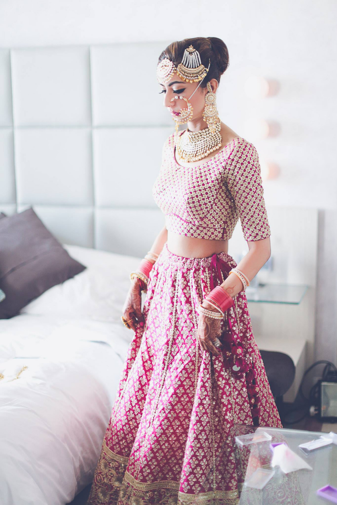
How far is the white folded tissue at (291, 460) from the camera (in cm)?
123.1
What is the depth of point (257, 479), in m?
1.19
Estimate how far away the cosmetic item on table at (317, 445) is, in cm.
130.4
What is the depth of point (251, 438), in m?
1.28
